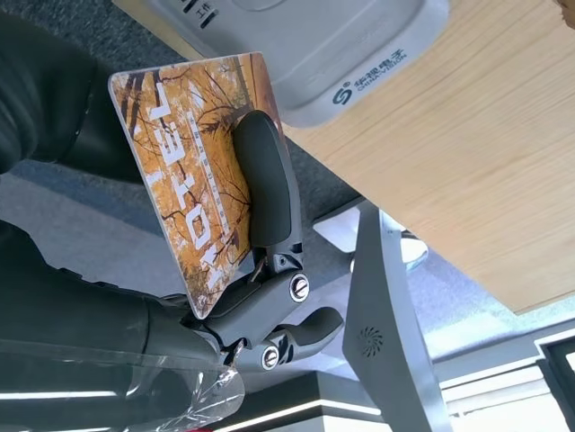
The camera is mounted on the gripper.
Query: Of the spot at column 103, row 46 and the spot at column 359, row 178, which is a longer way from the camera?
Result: the spot at column 103, row 46
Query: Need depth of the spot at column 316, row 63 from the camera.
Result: 16.3 centimetres
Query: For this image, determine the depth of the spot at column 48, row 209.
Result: 134.7 centimetres
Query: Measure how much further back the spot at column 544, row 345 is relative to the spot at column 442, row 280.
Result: 102.9 centimetres
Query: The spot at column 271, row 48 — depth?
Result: 15.4 centimetres
